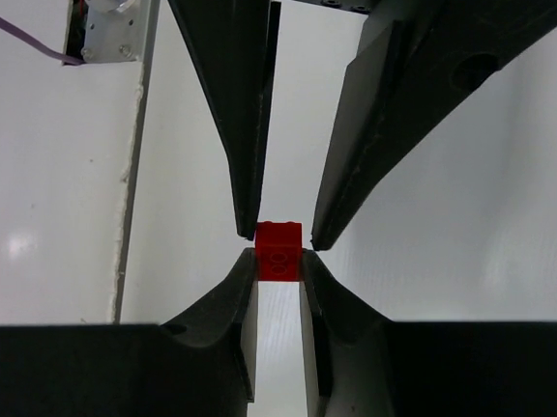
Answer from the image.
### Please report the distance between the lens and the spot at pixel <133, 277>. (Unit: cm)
39.8 centimeters.

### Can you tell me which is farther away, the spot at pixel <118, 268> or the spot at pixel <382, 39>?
The spot at pixel <118, 268>.

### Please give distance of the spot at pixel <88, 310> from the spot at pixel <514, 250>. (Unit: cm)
41.4 centimeters.

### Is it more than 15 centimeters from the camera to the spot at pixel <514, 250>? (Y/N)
Y.

